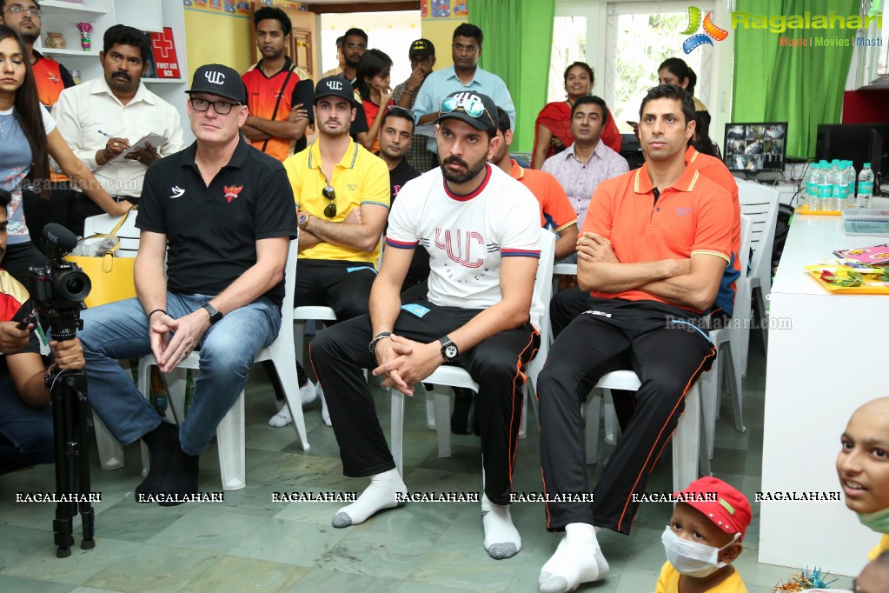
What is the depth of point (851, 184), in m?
3.836
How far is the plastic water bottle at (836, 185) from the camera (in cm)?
372.3
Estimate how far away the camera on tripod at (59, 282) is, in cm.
211.5
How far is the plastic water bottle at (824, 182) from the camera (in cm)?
373.0
